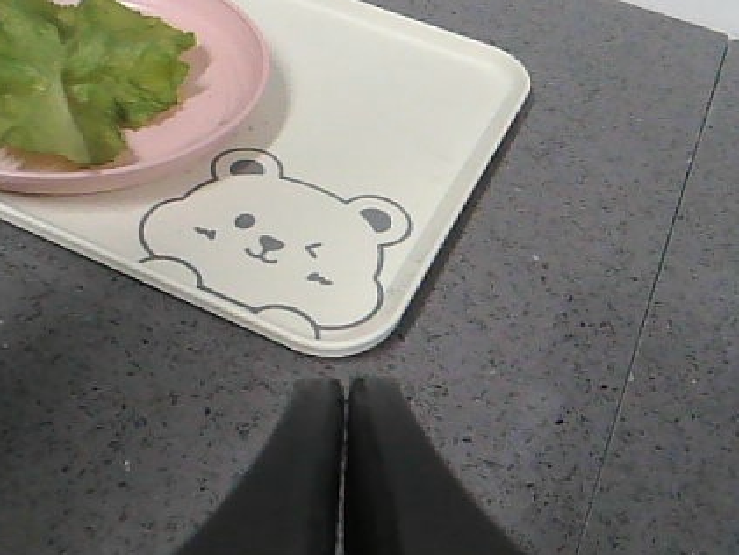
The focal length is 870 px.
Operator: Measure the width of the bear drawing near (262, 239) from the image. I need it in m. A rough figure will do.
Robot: 0.11 m
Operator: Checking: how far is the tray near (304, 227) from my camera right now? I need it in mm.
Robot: Maybe 411 mm.
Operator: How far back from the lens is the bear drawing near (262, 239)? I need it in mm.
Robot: The depth is 401 mm.
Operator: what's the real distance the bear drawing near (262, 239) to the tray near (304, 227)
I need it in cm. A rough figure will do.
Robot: It's about 2 cm.
